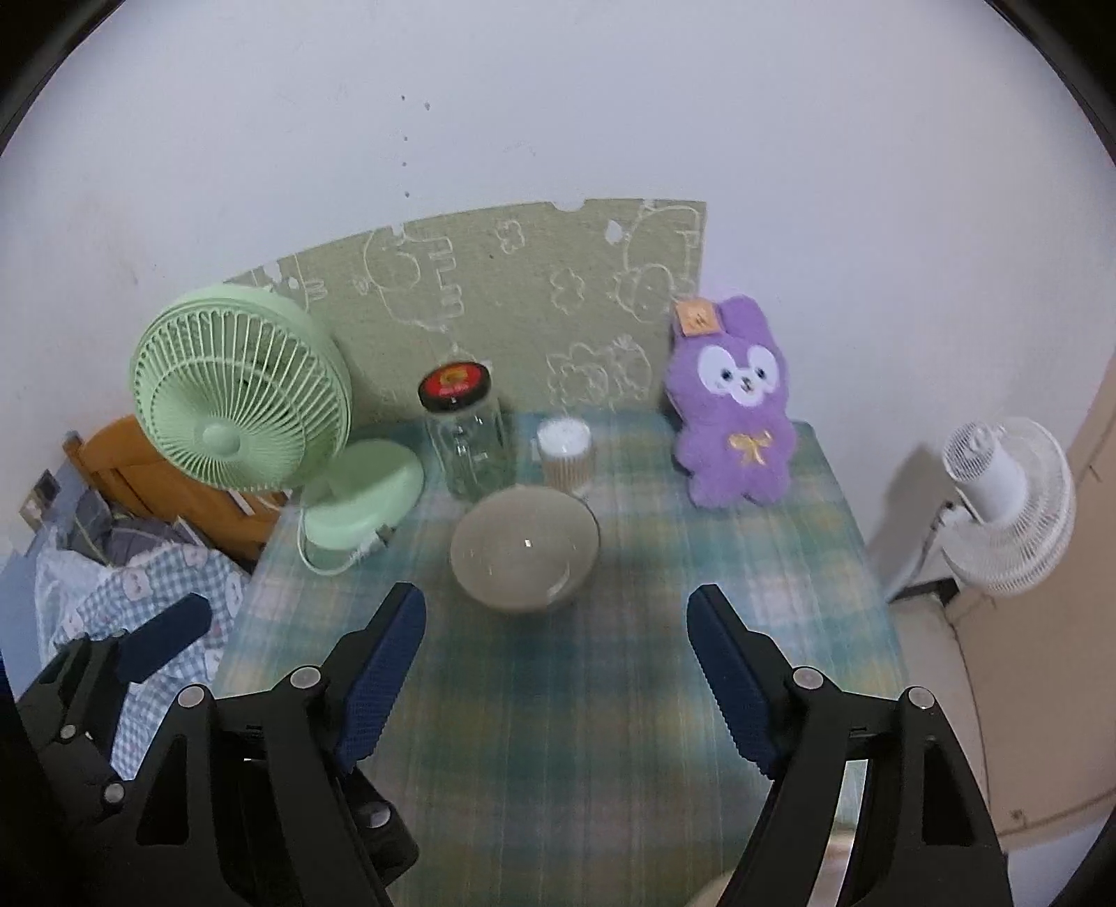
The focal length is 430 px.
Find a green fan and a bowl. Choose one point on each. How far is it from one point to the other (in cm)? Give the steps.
Green fan: at (242, 391), depth: about 24.8 cm
Bowl: at (524, 549), depth: about 39.5 cm
Gap across the image: about 23.8 cm
Depth gap = 39.5 - 24.8 = 14.7 cm
Total distance = sqrt(gap across the image^2 + depth gap^2) = sqrt(23.8^2 + 14.7^2) = 28.0 cm
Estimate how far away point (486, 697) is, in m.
0.326
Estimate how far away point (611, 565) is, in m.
0.407
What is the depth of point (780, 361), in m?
0.404
